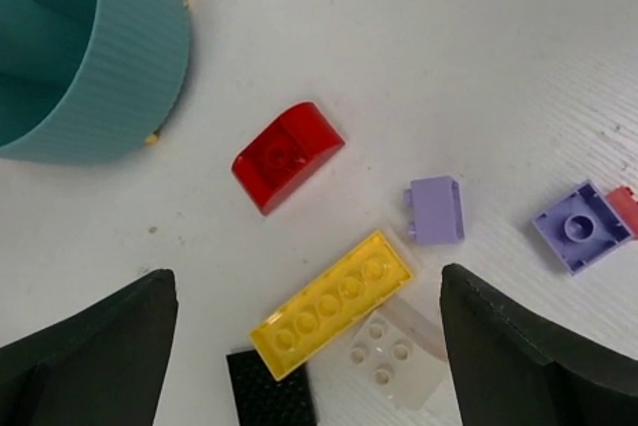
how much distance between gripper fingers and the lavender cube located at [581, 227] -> 6.2 in
